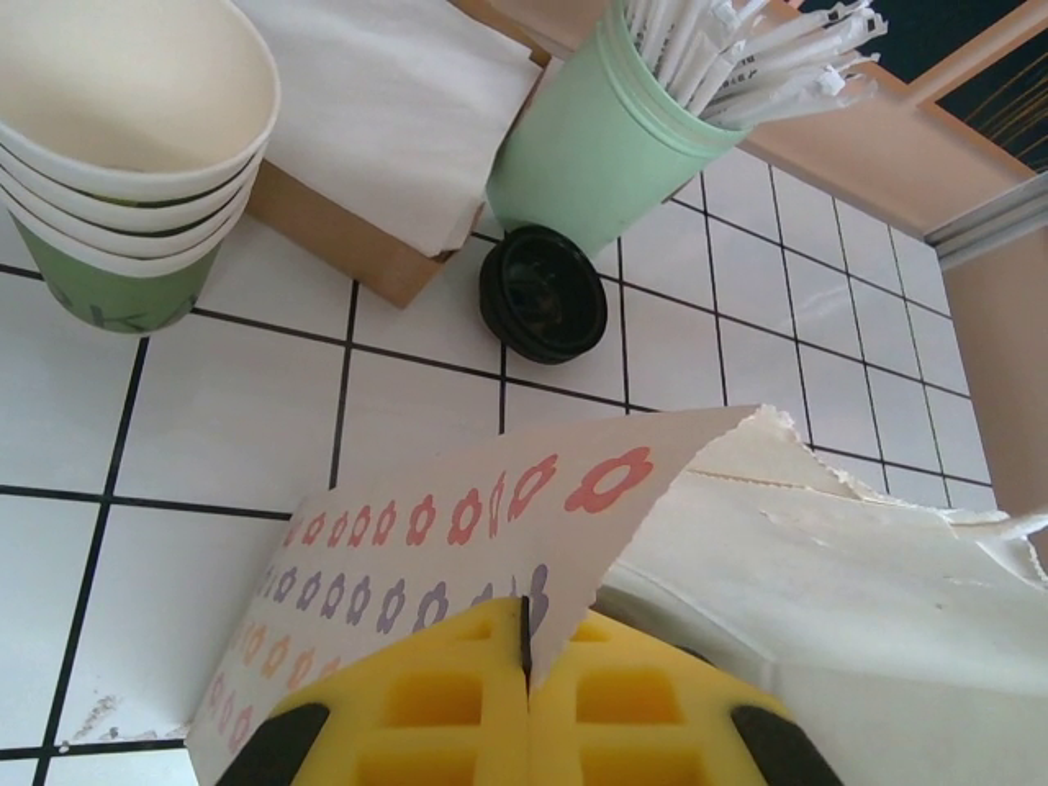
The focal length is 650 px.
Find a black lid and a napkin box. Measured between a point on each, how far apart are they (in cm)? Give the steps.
Black lid: at (544, 303), depth ≈ 43.1 cm
Napkin box: at (351, 244), depth ≈ 35.3 cm
Gap across the image ≈ 11.0 cm
Depth gap = 43.1 - 35.3 = 7.8 cm
Distance = √(gap across the image² + depth gap²) = √(11.0² + 7.8²) = 13.5 cm
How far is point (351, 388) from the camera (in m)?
0.362
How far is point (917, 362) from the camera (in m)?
0.686
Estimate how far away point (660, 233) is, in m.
0.536
